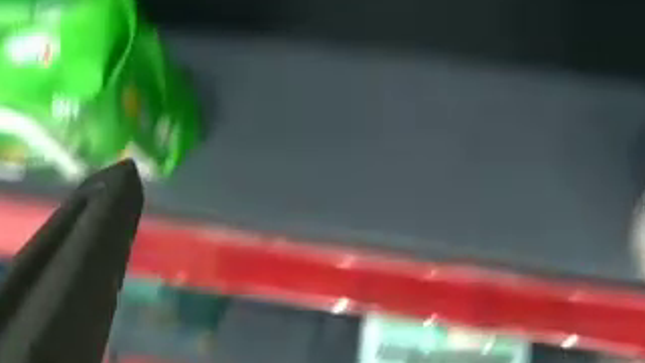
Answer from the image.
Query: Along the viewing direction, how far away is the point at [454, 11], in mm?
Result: approximately 427 mm
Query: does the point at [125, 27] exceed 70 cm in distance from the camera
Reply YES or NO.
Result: NO
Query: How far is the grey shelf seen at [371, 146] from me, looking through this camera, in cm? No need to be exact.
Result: approximately 38 cm
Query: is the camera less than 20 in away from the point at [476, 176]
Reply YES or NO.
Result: YES
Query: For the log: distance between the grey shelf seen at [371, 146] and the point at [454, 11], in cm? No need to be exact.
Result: approximately 11 cm
